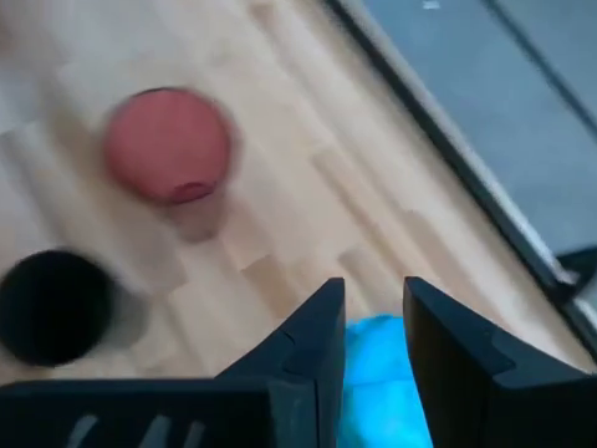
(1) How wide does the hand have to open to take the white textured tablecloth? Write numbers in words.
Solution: not in view
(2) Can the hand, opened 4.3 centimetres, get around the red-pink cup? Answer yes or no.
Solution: no
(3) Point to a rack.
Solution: no rack in this image
